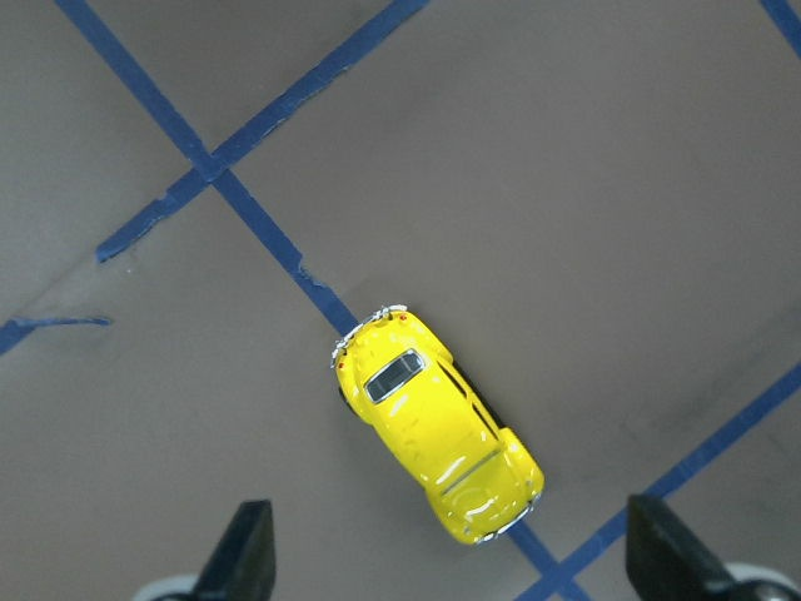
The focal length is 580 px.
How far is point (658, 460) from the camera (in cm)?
27.1
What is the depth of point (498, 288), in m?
0.262
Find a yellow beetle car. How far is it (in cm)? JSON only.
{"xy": [402, 382], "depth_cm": 23.2}
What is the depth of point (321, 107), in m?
0.252
